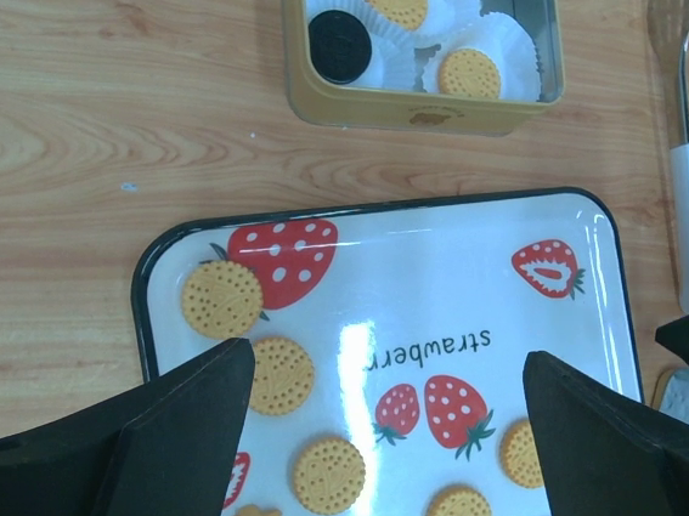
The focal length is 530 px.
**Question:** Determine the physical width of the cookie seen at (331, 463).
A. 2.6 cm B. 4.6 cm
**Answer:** B

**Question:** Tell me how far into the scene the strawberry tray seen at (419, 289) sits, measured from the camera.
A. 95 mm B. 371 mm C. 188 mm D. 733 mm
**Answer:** B

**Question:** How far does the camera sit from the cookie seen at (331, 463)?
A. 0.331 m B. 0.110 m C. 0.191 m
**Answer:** A

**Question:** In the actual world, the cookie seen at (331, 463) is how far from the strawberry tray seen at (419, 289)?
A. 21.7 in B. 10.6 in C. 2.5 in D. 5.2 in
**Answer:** D

